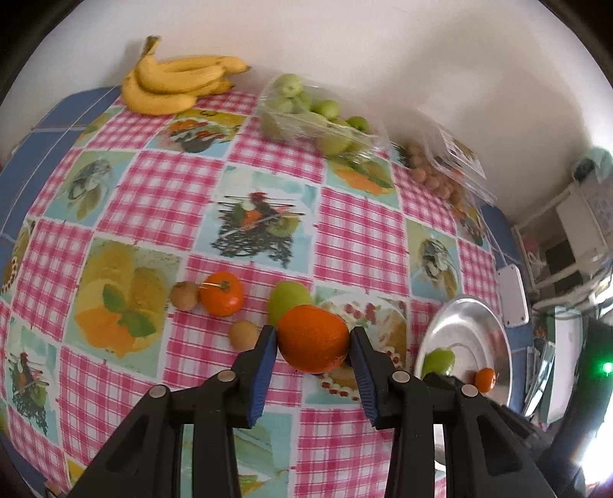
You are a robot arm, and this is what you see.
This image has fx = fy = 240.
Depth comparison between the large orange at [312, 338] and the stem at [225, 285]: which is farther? the stem
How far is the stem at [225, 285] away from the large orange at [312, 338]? 3.8 in
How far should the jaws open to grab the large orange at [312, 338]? 1.5 in
